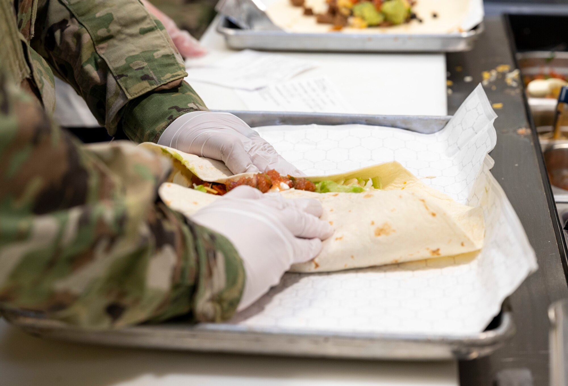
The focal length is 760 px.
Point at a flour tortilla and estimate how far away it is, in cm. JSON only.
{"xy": [359, 214], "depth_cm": 79.8}
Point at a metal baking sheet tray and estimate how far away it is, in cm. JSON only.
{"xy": [346, 41], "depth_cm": 131.9}
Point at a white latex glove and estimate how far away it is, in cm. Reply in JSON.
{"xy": [225, 142], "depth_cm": 89.9}
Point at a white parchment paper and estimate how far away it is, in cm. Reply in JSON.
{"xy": [419, 280], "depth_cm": 76.7}
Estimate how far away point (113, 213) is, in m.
0.603
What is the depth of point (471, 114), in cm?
93.5
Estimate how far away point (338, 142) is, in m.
0.988
